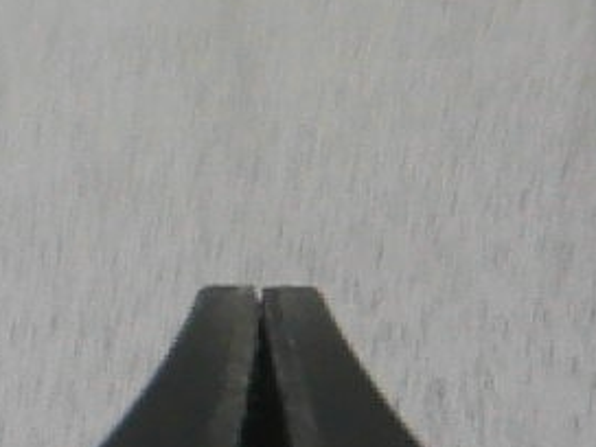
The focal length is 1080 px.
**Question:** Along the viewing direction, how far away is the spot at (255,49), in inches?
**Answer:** About 17.0 inches

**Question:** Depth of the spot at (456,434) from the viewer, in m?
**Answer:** About 0.290 meters

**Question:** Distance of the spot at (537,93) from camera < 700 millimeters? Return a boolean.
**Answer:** True

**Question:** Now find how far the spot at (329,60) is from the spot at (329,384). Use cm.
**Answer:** About 34.2 centimeters

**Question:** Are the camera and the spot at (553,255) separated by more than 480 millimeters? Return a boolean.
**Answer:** False

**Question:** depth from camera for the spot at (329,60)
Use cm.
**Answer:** About 42.6 centimeters

